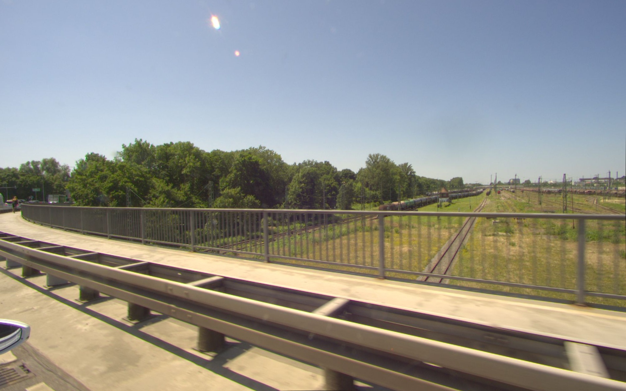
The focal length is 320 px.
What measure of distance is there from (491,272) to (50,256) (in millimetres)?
39903

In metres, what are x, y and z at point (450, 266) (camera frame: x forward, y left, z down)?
(41.04, -17.58, 8.05)

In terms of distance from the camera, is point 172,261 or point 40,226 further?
point 40,226

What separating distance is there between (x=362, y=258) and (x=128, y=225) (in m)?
37.7

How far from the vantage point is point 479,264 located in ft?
130

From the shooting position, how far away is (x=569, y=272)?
118 ft

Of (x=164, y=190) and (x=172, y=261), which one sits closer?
(x=172, y=261)

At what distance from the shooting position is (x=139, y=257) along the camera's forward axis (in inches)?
282

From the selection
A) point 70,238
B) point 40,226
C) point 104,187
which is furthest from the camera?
point 104,187

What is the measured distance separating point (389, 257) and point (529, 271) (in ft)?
53.7

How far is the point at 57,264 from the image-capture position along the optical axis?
14.3ft

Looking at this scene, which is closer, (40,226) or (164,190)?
(40,226)

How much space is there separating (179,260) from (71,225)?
9323mm

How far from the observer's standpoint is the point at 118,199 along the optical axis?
63.4 meters

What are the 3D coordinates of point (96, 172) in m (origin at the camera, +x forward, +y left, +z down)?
(68.64, 46.52, -5.92)

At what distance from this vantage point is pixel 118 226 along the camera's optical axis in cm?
989

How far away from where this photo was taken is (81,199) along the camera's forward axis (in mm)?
60138

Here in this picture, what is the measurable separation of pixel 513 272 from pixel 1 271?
41.6 m

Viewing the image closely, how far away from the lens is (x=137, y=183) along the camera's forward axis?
2901 inches

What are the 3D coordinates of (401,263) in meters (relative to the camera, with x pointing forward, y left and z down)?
(41.01, -11.32, 7.65)

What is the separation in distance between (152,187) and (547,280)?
74.0m

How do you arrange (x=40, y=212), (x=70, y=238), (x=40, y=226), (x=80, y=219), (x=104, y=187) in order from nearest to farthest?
(x=70, y=238), (x=80, y=219), (x=40, y=226), (x=40, y=212), (x=104, y=187)

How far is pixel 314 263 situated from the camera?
43005 mm
